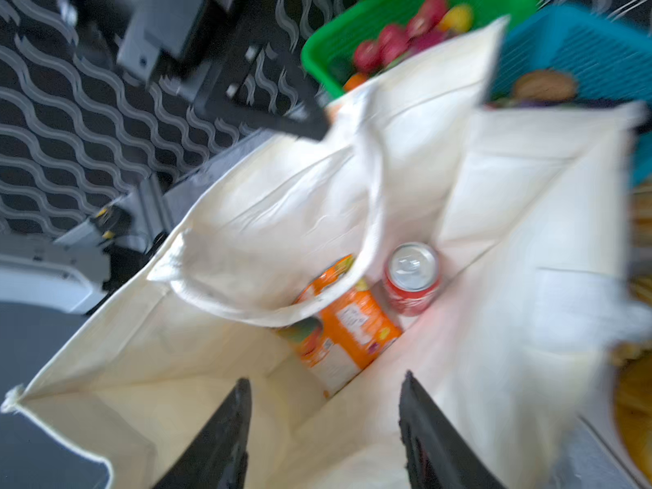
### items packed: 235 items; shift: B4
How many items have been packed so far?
So far, 235 items have been packed.

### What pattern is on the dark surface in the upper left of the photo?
Wavy grey lines

### What's the distance from my viewpoint to the orange snack packet at (346, 334)? Use m.
0.344 m

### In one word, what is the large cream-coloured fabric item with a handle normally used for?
Carrying

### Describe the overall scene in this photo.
The camera looks down into an open cream-coloured bag holding an orange packet and a red can. Dark gripper fingers show at the bottom edge, and green and blue baskets with various items sit behind the bag. A dark surface with wavy grey lines and some robotic-looking equipment are on the left.

